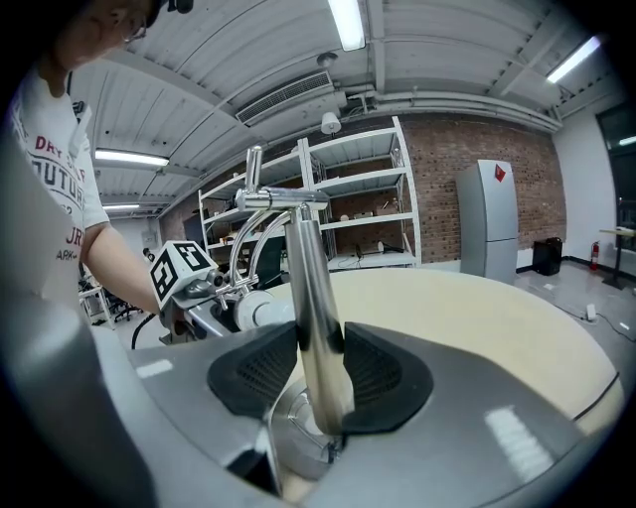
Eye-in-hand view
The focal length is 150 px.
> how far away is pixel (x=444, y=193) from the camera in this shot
About 1443mm
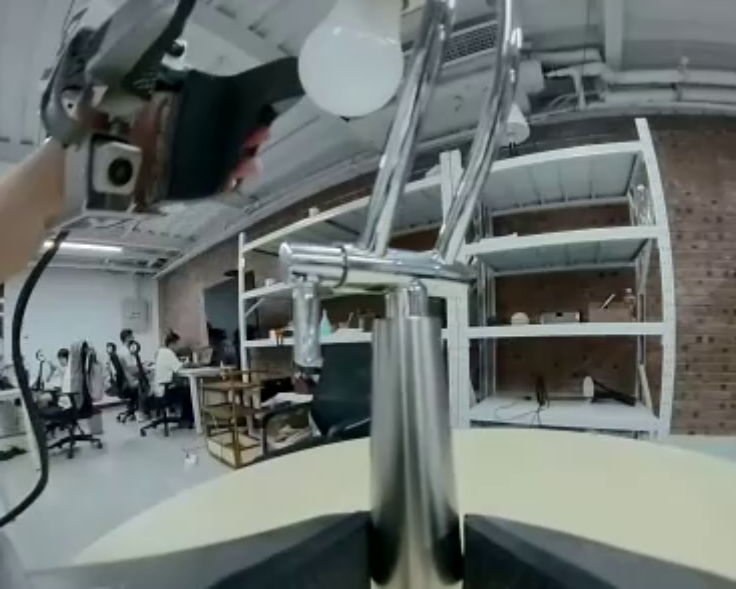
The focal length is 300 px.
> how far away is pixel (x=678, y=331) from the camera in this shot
About 1149mm
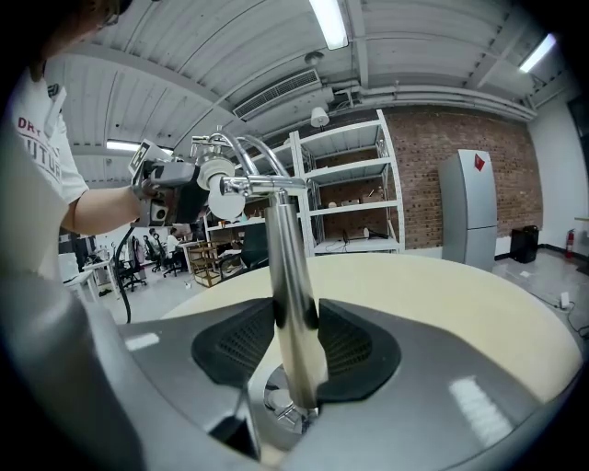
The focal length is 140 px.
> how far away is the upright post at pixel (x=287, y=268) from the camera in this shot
About 82mm
